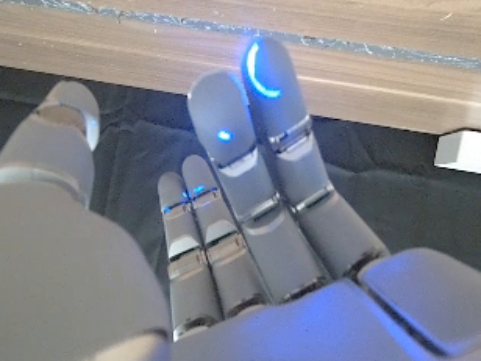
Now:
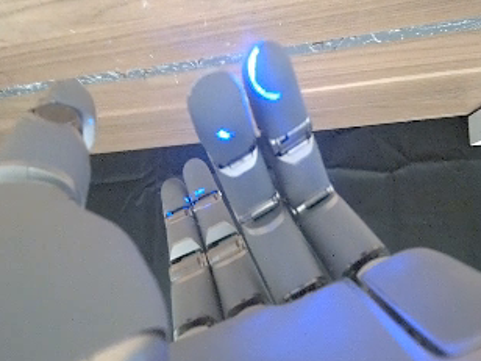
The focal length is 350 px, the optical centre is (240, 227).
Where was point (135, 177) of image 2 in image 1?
[98, 112]
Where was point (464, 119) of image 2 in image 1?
[435, 138]
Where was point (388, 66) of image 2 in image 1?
[374, 76]
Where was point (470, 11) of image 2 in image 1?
[462, 51]
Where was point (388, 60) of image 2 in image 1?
[375, 71]
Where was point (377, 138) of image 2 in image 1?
[351, 135]
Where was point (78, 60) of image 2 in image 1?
out of view
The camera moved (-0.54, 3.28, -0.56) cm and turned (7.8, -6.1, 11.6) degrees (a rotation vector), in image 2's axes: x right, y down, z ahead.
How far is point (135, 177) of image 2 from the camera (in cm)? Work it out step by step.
In image 1: (98, 112)
Lens distortion: small, but non-square pixels can throw off triangulation
Estimated depth ≈ 61.9 cm
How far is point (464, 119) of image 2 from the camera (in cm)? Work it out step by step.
In image 1: (435, 138)
Lens distortion: small, but non-square pixels can throw off triangulation
Estimated depth ≈ 53.5 cm
